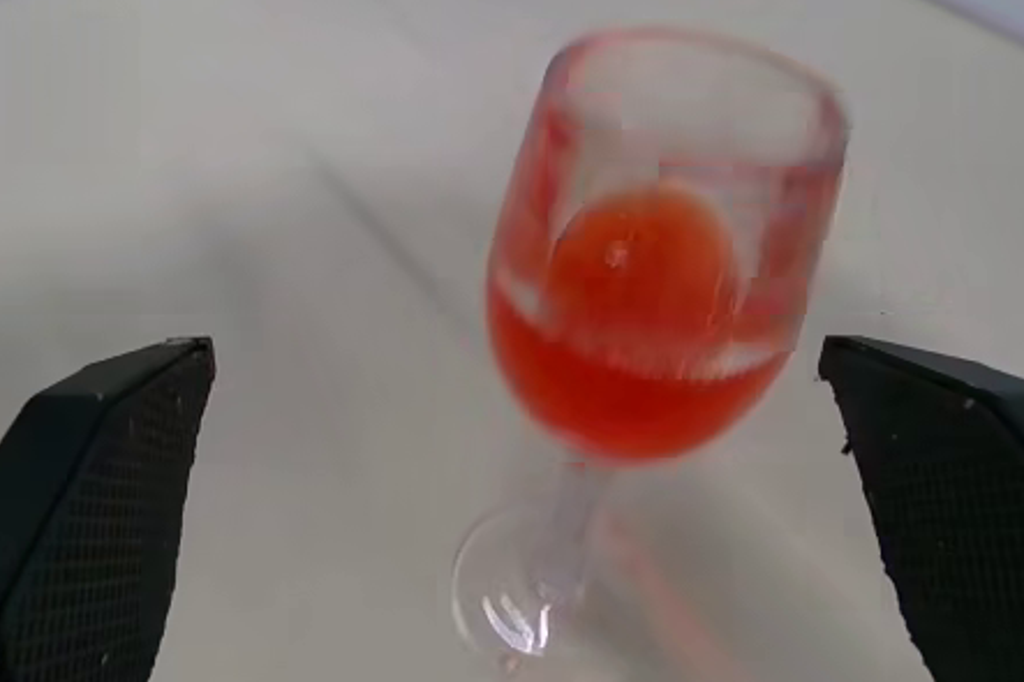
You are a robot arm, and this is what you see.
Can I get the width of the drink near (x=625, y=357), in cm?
5.2 cm, roughly.
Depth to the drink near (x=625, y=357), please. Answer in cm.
Around 17.8 cm.
